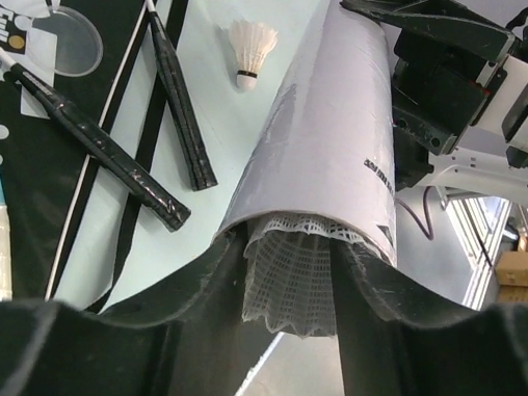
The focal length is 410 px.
Q: Please tell me how long the black-wrapped racket handle at [141, 185] is. Answer in a sentence.
A: Lengthwise, the black-wrapped racket handle at [141, 185] comes in at around 20.7 cm.
Q: Wider than 5.3 cm? I mean the black-wrapped racket handle at [141, 185].
A: no
Q: I'd like to know the distance between the black-wrapped racket handle at [141, 185] and the white shuttlecock at [253, 40]. Answer in a sentence.
A: In the real scene, the black-wrapped racket handle at [141, 185] and the white shuttlecock at [253, 40] are separated by 24.3 cm, point to point.
Q: What's the depth of the black-wrapped racket handle at [141, 185] in this frame? Answer in a sentence.
A: The camera is separated from the black-wrapped racket handle at [141, 185] by 40.1 cm.
